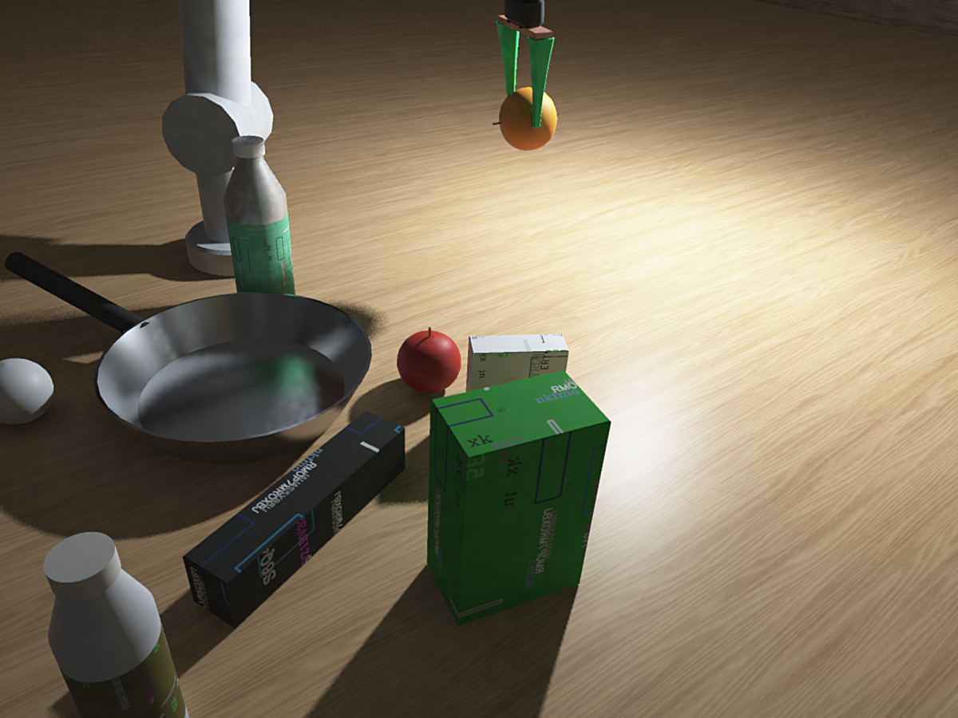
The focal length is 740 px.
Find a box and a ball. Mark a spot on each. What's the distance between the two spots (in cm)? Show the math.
Box: pixel (294, 518), depth: about 51.0 cm
Ball: pixel (23, 391), depth: about 61.7 cm
Difference across the image: about 26.7 cm
Depth difference = 61.7 - 51.0 = 10.7 cm
Straight-line distance = sqrt(difference across the image^2 + depth difference^2) = sqrt(26.7^2 + 10.7^2) = 28.8 cm
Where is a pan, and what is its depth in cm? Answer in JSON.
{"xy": [221, 368], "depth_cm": 72.3}
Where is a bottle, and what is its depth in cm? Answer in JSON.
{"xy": [108, 634], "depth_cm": 34.9}
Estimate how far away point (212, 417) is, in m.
0.661
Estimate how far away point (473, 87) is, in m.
1.691
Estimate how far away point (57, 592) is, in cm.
33.5
